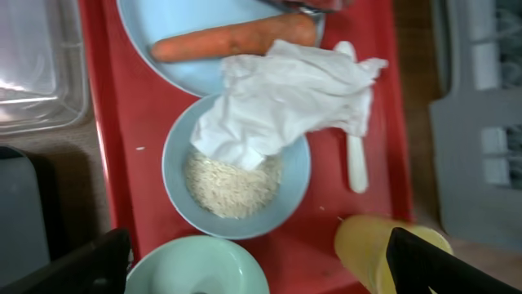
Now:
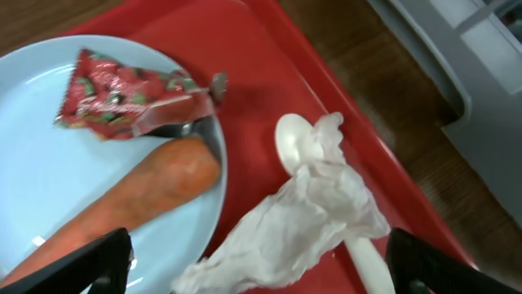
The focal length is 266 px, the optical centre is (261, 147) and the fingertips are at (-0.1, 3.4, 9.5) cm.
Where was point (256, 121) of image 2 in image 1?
[336, 35]
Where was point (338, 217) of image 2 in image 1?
[349, 108]
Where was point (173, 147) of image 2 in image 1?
[300, 16]
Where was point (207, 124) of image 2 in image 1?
[319, 18]
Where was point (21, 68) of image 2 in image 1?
out of view
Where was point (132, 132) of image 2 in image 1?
out of view
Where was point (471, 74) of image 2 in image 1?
[465, 71]
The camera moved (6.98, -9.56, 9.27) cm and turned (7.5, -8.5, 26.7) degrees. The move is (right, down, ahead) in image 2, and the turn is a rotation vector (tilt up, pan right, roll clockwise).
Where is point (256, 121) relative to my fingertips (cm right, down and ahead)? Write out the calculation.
In image 1: (336, 35)
Lens distortion: small
Corrected for the turn = (336, 35) rotated by (-7.5, 8.5, -26.7) degrees = (323, 40)
Disparity in y = 40 - 121 = -81 px
Pixels from centre = 40 - 147 = -107 px
Depth = (focal length · move down - pixels from centre · move ahead) / disparity = (266 · (-9.56) - (-107) · 9.27) / (-81) = (-2542.96 - (-991.89)) / (-81) = -1551.07 / (-81) = 19.1 cm
Right of the camera = (x - centre x) · depth / focal length = (256 - 261) · 19.1 / 266 = -0.4 cm
Down from the camera = (y - centre y) · depth / focal length = (121 - 147) · 19.1 / 266 = -1.9 cm
Offset = (right, down, depth) - fingertips = (-0.4, -1.9, 19.1) - (-0.1, 3.4, 9.5) = (-0.3, -5.3, 9.6) cm
Would closing now pinch that exact spot? no
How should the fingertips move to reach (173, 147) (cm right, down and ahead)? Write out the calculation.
In image 1: (300, 16)
Lens distortion: small
Corrected for the turn = (300, 16) rotated by (-7.5, 8.5, -26.7) degrees = (283, 42)
Disparity in x = 283 - 173 = 110 px
Pixels from centre = 283 - 261 = 22 px
Depth = (focal length · move right - pixels from centre · move ahead) / disparity = (266 · 6.98 - 22 · 9.27) / 110 = (1856.68 - 203.94) / 110 = 1652.74 / 110 = 15.0 cm
Right of the camera = (x - centre x) · depth / focal length = (173 - 261) · 15.0 / 266 = -5.0 cm
Down from the camera = (y - centre y) · depth / focal length = (147 - 147) · 15.0 / 266 = 0.0 cm
Offset = (right, down, depth) - fingertips = (-5.0, 0.0, 15.0) - (-0.1, 3.4, 9.5) = (-4.9, -3.4, 5.5) cm
Would closing now pinch that exact spot? no
